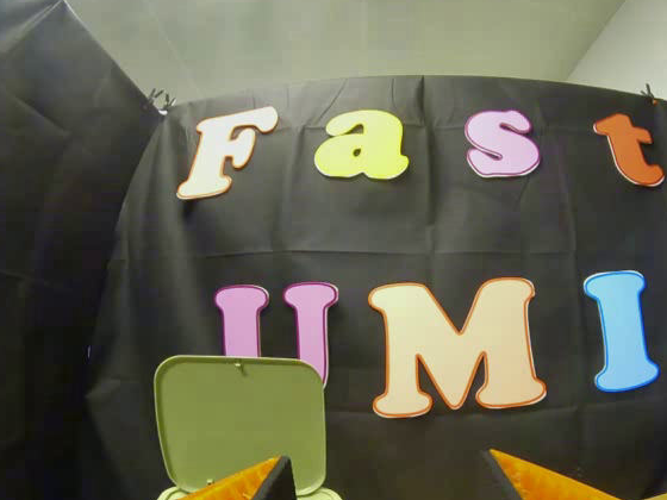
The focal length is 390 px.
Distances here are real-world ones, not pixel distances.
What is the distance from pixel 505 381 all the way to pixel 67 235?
1.04 metres

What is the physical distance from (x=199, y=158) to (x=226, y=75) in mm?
1799

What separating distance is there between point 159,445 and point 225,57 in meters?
2.45

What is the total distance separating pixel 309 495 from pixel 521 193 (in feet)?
2.58

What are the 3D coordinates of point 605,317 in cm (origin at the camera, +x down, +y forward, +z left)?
(14.5, 61.5, -54.7)

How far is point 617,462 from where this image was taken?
1.671ft

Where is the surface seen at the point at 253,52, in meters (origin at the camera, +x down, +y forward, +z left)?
(-1.462, 2.147, 0.565)

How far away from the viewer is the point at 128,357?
2.817ft

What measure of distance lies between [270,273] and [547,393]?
25.63 inches

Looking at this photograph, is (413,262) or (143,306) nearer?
(413,262)

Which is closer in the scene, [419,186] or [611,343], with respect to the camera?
[611,343]

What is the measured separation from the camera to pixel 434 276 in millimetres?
755

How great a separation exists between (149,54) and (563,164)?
2545 mm

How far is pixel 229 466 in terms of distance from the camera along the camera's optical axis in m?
0.35

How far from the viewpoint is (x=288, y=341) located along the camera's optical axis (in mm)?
773

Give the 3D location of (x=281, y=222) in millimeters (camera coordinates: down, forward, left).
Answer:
(-74, 873, 120)

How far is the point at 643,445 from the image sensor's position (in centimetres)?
49.4

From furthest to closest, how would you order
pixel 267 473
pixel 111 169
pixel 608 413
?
pixel 111 169, pixel 608 413, pixel 267 473

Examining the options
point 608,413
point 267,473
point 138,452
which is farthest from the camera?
point 138,452

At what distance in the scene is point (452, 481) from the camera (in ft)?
2.00

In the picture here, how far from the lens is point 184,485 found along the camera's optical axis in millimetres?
336

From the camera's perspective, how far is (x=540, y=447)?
581 mm

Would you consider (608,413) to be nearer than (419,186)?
Yes
